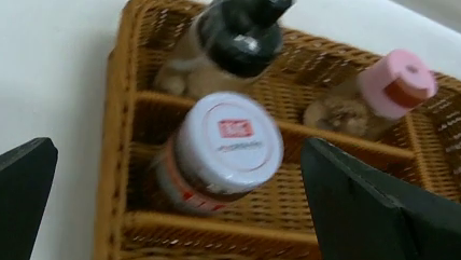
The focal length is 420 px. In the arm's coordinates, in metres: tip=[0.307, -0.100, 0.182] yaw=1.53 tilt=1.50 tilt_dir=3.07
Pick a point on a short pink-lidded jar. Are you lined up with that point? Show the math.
Short pink-lidded jar: pixel (367, 103)
Spot straight below the gripper: (103, 235)
Gap right in the picture ≈ 0.196 m
Gap up in the picture ≈ 0.121 m
Picture right, in the arm's axes = (cos(yaw), sin(yaw)) = (cos(1.53), sin(1.53)) = (0.041, 0.999)
Picture up, in the arm's axes = (-sin(yaw), cos(yaw)) = (-0.999, 0.041)
Move = gap right × picture right + gap up × picture up = 0.196 × (0.041, 0.999) + 0.121 × (-0.999, 0.041) = (-0.113, 0.201) m
Goal = tip + move = (0.307, -0.100) + (-0.113, 0.201) = (0.194, 0.101) m
Length of the move = √((-0.113)² + 0.201²) = 0.231 m
Lined up (within 0.02 m)? 0.231 ≥ 0.02, so no
